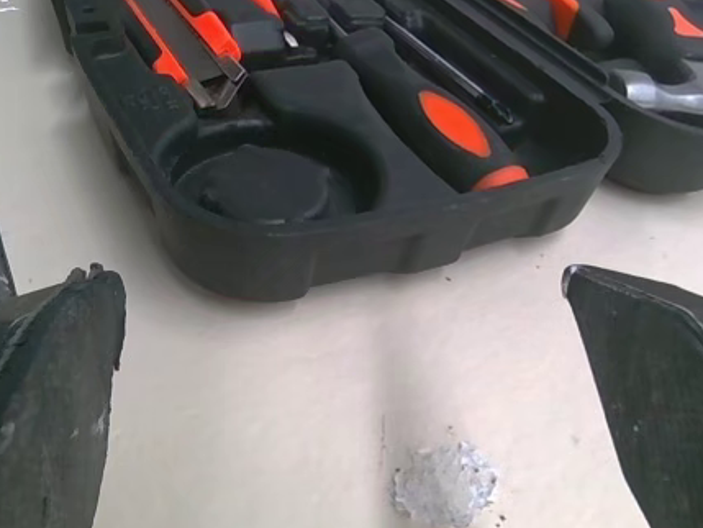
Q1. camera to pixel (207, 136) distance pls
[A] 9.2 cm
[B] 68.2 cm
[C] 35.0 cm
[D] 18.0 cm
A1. [D]

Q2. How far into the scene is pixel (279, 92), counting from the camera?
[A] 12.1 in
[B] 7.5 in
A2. [B]

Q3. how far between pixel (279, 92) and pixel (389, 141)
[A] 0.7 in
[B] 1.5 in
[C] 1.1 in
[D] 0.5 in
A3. [B]

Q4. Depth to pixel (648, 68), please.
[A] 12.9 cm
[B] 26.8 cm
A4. [B]

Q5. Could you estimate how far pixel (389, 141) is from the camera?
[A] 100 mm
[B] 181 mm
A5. [B]

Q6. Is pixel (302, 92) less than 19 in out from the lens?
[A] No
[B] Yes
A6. [B]

